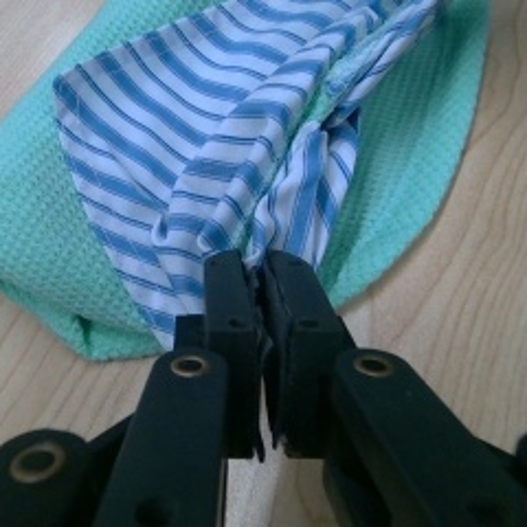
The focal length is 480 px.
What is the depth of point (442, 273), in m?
0.122
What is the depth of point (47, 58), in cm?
19.6
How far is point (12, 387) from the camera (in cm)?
13.8
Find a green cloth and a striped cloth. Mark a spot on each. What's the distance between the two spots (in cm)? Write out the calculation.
Green cloth: at (9, 227), depth ≈ 12.8 cm
Striped cloth: at (209, 113), depth ≈ 13.8 cm
Offset across the image ≈ 6.4 cm
Depth offset = 13.8 - 12.8 = 1.0 cm
Total distance = √(offset across the image² + depth offset²) = √(6.4² + 1.0²) = 6.5 cm
